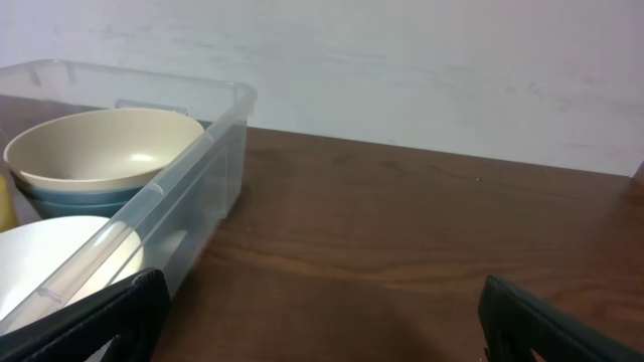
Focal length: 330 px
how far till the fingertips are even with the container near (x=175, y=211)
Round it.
Roughly 13 centimetres

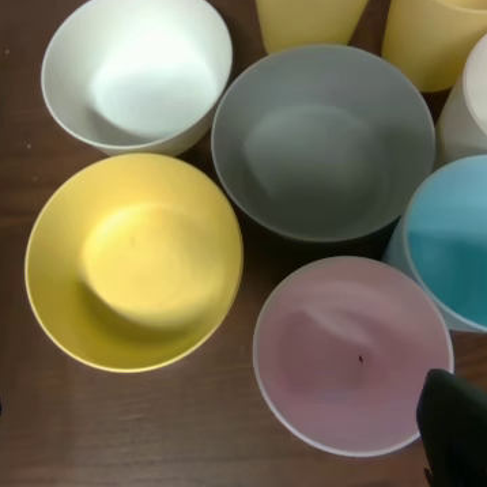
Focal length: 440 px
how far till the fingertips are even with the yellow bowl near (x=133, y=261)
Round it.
Roughly 18 centimetres

